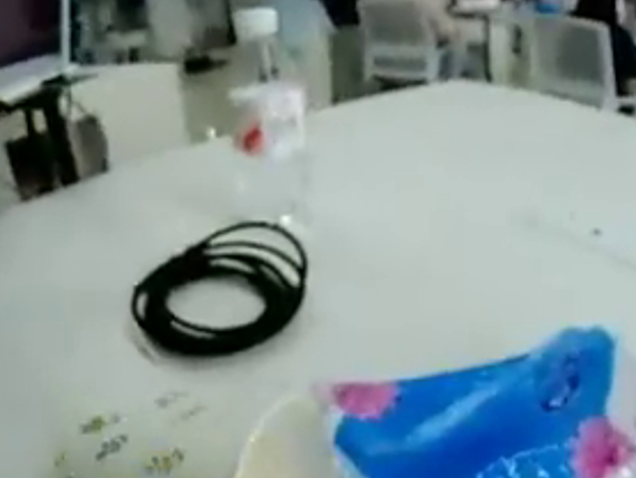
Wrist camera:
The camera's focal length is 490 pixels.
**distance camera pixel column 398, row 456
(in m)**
About 0.158 metres from the camera.

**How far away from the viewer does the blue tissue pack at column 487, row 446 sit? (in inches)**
6.7 inches, roughly.

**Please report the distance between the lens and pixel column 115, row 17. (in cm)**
Its depth is about 427.4 centimetres.

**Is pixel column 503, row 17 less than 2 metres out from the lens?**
no

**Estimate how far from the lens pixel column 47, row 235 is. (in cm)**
It's about 42.2 centimetres away.

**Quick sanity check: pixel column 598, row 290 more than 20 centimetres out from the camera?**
yes

